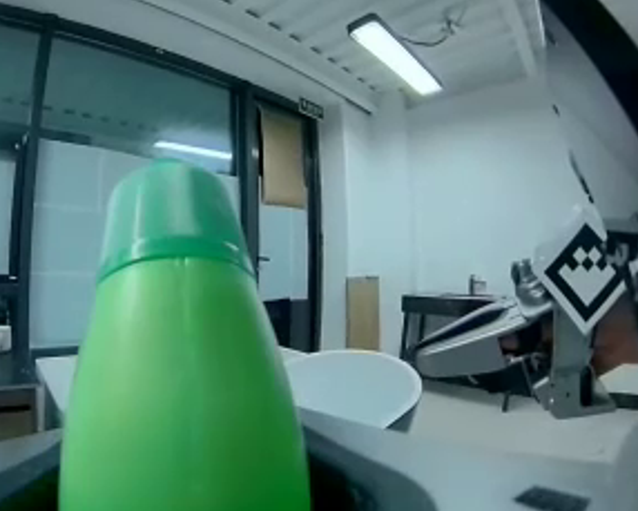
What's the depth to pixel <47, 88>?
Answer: 4.4 ft or so.
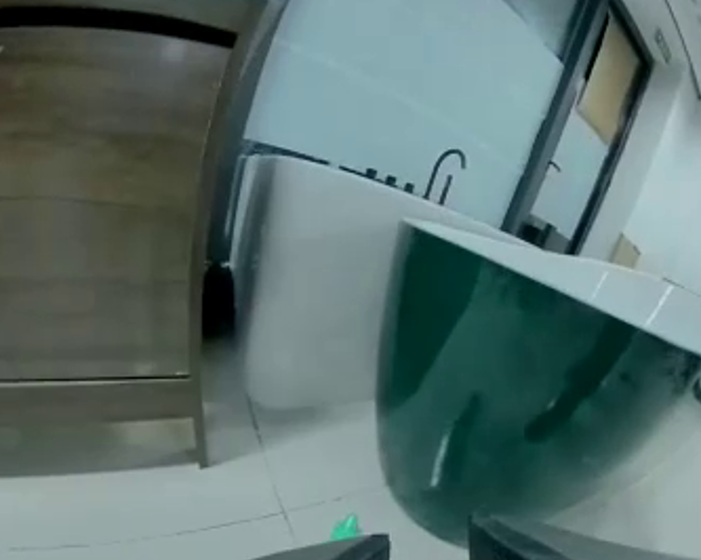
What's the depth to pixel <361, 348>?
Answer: 2.5 ft or so.
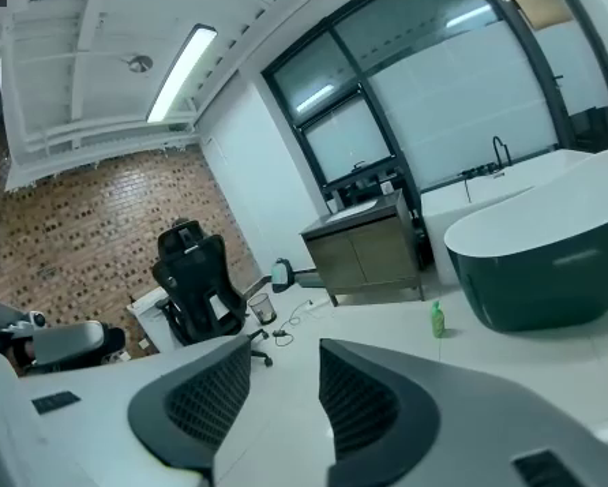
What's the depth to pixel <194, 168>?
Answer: 8.3 ft or so.
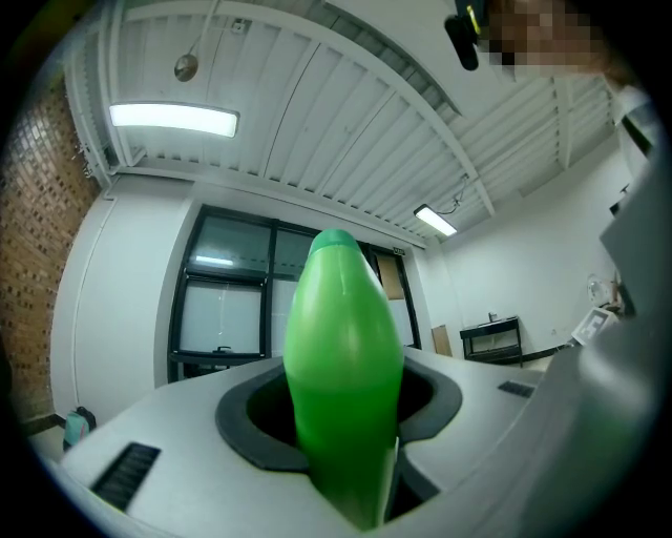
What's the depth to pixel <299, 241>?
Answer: 6.9 ft or so.
